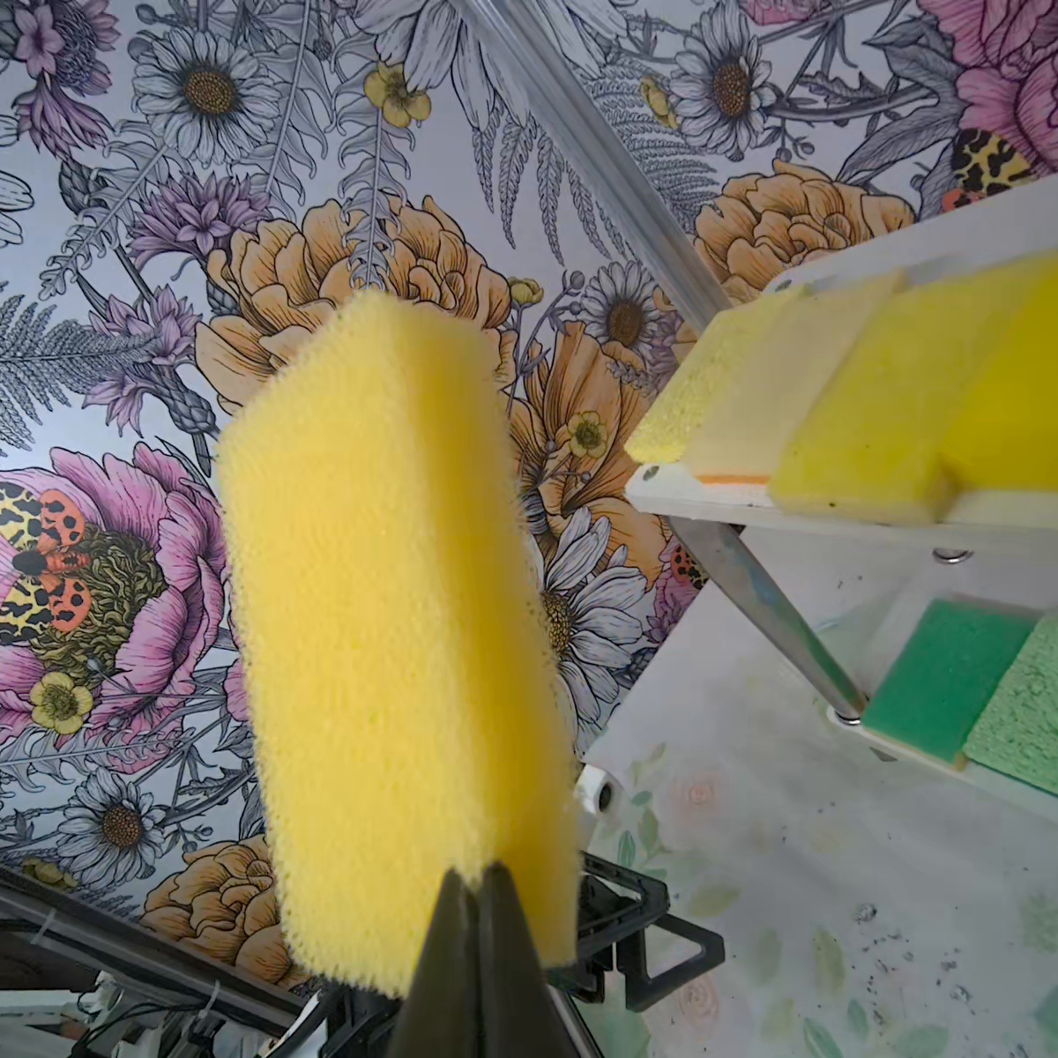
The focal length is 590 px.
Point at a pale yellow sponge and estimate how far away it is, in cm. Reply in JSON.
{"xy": [736, 332], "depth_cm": 39.1}
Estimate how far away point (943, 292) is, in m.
0.265
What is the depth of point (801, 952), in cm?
48.2
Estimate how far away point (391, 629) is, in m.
0.102
